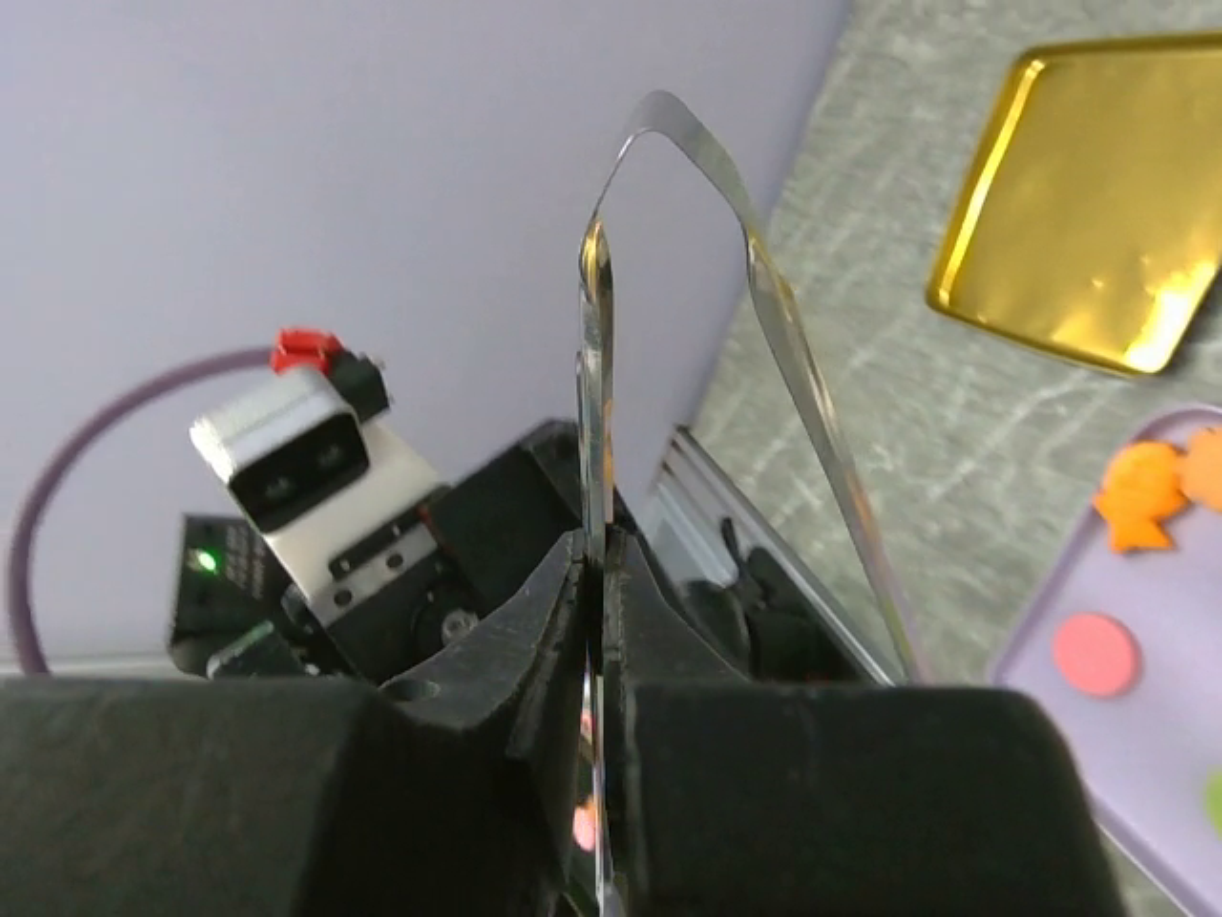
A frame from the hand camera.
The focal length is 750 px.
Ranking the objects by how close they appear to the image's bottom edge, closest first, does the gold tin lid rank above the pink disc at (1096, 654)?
no

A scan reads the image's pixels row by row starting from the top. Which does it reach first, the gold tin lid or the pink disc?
the gold tin lid

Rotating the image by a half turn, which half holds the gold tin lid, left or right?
left

